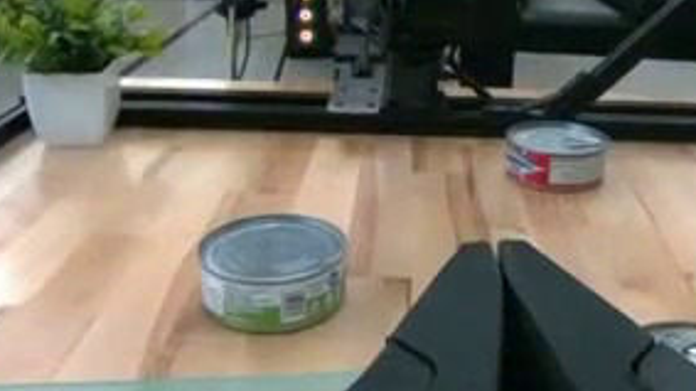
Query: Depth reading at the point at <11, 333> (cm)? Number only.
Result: 45.1
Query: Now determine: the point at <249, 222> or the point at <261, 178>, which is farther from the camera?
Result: point at <261, 178>
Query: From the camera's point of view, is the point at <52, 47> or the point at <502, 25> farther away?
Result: point at <502, 25>
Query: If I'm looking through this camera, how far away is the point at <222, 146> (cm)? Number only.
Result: 72.8
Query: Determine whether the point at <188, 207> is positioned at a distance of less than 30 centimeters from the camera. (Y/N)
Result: N
